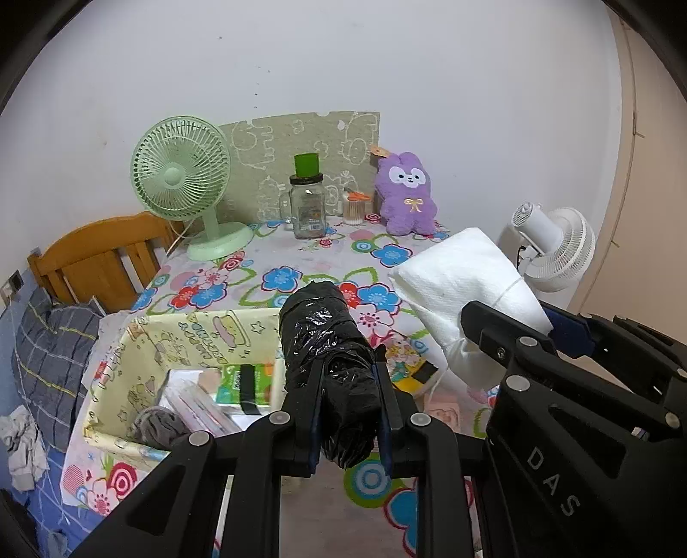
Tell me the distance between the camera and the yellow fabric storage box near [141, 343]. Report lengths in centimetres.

23.6cm.

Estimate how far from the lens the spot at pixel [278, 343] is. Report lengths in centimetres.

26.2cm.

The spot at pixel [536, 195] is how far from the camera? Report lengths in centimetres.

68.8cm.

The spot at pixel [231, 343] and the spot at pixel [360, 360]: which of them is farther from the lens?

The spot at pixel [231, 343].

